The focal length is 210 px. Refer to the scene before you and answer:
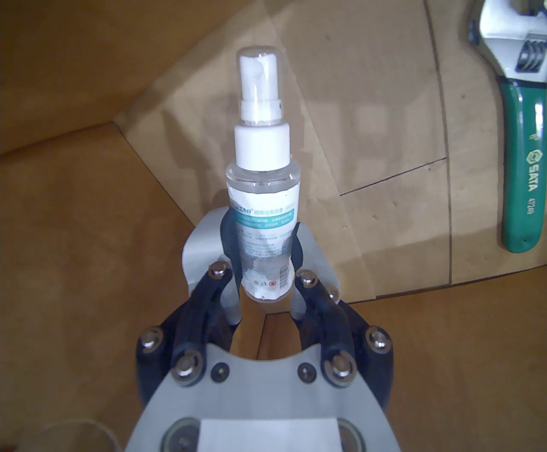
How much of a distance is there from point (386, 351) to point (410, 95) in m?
0.117

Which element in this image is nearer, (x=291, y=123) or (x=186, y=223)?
(x=291, y=123)

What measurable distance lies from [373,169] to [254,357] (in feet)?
0.605

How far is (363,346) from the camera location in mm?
70

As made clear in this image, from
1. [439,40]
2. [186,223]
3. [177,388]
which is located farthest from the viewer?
[186,223]

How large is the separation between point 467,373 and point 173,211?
23.0 cm

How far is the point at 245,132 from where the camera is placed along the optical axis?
0.302 feet

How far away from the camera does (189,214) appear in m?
0.163

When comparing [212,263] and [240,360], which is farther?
[212,263]

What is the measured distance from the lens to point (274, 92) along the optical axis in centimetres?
8.6

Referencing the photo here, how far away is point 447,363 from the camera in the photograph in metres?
0.126

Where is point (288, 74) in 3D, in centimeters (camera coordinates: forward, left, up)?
(10.1, -1.1, 7.8)

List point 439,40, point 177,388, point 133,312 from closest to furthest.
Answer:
point 177,388 < point 439,40 < point 133,312

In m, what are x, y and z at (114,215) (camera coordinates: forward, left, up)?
(0.117, 0.090, 0.007)

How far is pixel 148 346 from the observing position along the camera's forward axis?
66mm

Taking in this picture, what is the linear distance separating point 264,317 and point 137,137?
199 mm

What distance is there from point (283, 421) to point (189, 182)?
14.1 centimetres

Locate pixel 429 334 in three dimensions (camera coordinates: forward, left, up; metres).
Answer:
(0.144, -0.121, -0.079)

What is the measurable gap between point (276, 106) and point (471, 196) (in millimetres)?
130

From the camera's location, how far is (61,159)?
0.098 meters

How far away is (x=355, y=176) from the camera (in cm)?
12.6

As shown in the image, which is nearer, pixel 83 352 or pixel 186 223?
pixel 83 352

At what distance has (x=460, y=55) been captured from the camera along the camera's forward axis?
0.270 ft
